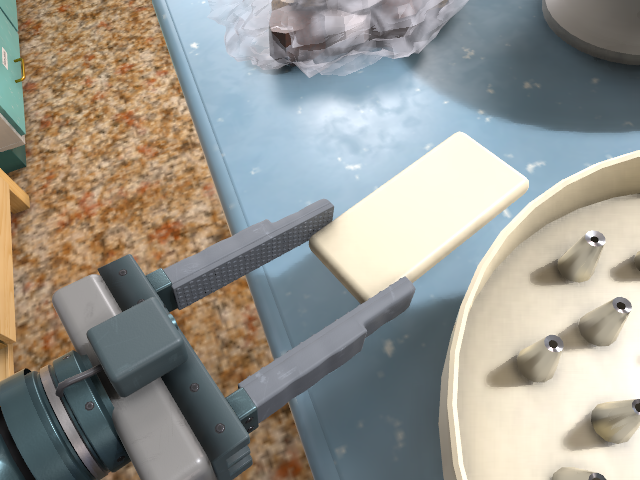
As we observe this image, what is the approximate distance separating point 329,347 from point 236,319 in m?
1.098

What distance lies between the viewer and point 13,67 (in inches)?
69.32

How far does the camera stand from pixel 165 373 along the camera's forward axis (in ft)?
0.793

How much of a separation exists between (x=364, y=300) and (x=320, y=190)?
17.3 centimetres

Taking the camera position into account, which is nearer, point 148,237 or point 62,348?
point 62,348

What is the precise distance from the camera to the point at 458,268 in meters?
0.406

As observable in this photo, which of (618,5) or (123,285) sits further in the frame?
(618,5)

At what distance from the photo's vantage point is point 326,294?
407 mm

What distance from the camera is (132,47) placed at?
2002 mm

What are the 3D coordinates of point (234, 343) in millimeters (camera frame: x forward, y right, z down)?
(1299, -223, 270)

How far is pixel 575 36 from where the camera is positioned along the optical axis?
0.514 meters

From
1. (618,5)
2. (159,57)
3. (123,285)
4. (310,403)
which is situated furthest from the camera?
(159,57)

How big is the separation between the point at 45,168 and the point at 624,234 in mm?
1821

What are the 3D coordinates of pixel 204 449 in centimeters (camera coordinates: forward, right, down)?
(22.3, -5.2, 9.4)

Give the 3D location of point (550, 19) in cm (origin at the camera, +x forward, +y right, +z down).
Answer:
(53.8, 24.9, -23.8)

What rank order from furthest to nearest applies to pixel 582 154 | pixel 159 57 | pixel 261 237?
pixel 159 57, pixel 582 154, pixel 261 237

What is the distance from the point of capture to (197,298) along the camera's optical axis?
0.310m

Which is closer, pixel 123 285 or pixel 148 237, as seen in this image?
pixel 123 285

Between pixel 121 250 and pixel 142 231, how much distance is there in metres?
0.083

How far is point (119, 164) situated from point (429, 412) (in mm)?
1570

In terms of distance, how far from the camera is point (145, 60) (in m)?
1.949

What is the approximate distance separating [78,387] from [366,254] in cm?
18.3

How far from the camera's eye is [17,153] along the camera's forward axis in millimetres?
1686
